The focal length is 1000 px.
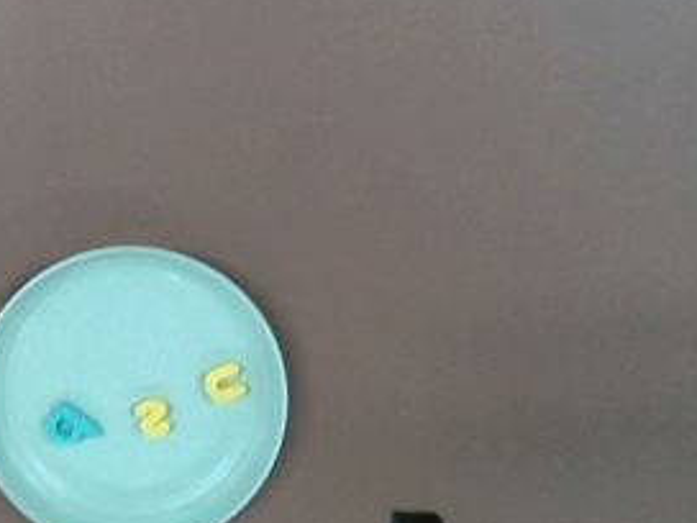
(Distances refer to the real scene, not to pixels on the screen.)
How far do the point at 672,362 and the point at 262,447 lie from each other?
27.3cm

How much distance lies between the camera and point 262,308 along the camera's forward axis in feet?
2.125

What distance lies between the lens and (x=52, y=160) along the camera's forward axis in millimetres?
609

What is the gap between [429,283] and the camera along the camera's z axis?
66.2cm

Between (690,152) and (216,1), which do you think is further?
(690,152)

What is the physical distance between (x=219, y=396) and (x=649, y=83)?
0.339m

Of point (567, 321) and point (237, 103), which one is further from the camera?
point (567, 321)

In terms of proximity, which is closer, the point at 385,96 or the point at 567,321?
the point at 385,96

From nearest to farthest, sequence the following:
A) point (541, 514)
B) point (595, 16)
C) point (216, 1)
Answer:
point (216, 1) → point (595, 16) → point (541, 514)

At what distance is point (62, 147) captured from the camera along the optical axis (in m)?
0.609

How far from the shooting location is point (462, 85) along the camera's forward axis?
2.109 feet

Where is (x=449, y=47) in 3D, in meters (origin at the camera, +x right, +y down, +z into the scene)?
(0.062, -0.136, 0.637)

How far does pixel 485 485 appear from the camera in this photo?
0.692m

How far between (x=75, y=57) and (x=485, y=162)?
269 millimetres

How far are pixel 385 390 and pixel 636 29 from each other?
0.920 ft

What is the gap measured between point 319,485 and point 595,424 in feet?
0.608

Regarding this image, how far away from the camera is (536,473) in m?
0.696

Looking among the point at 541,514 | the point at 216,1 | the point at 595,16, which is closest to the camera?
the point at 216,1

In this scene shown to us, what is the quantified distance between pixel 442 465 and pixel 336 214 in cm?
18.1

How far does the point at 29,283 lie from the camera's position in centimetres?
59.6

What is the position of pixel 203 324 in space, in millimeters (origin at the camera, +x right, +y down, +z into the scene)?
(-94, 40, 640)

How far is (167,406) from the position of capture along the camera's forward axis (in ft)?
2.113

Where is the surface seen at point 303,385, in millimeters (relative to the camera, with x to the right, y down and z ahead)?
(-31, 80, 661)
